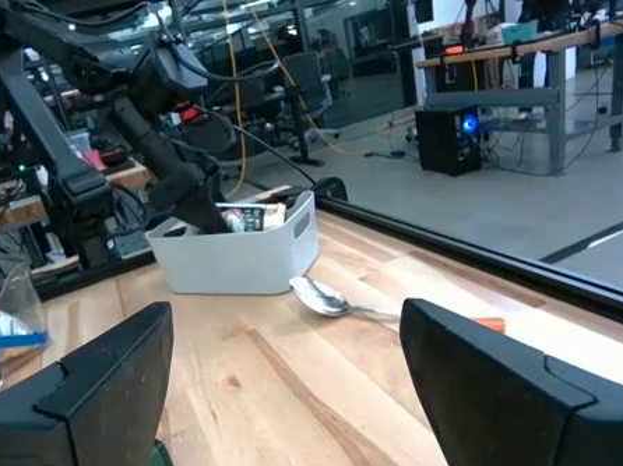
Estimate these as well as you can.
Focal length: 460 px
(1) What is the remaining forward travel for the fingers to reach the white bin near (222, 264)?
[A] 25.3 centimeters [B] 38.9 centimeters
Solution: [B] 38.9 centimeters
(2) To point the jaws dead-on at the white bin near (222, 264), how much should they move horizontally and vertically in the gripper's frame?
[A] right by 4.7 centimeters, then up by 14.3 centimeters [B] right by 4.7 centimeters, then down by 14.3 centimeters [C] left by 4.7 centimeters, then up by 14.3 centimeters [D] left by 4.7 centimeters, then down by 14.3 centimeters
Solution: [D] left by 4.7 centimeters, then down by 14.3 centimeters
